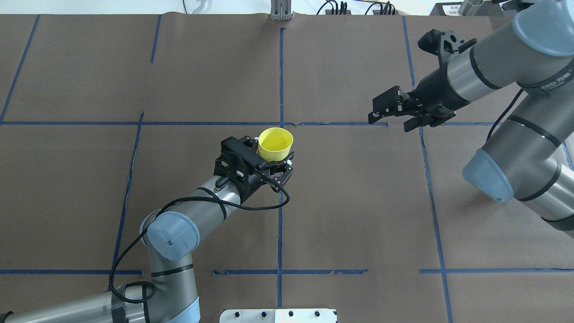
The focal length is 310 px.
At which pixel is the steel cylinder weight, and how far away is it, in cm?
(467, 7), 107.7 cm
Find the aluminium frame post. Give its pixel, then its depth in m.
(280, 10), 0.992 m
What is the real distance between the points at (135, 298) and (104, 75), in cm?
70.6
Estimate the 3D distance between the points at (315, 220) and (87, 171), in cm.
61.9
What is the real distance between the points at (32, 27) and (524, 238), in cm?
157.7
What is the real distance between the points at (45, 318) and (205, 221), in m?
0.29
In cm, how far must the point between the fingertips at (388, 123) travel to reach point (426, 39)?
17.7
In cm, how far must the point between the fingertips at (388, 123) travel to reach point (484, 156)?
21.6
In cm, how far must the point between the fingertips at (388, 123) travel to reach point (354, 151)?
23.0
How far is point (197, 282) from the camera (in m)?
0.74
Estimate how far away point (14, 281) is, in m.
0.74
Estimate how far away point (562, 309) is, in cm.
73.4
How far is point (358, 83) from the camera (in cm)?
94.5
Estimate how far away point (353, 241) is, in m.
0.79
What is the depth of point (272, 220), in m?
0.80
